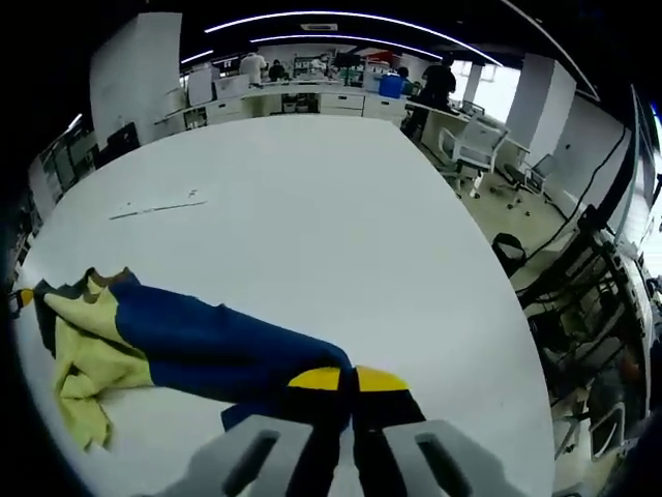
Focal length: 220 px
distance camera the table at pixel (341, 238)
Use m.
approx. 0.26 metres

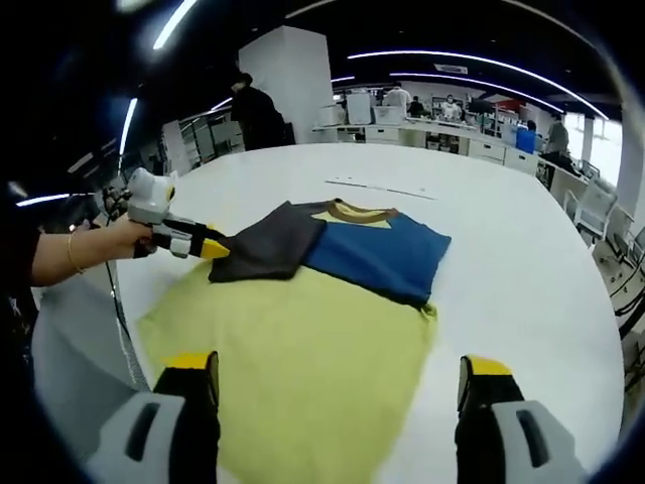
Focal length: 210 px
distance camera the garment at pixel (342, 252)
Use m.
approx. 0.29 metres

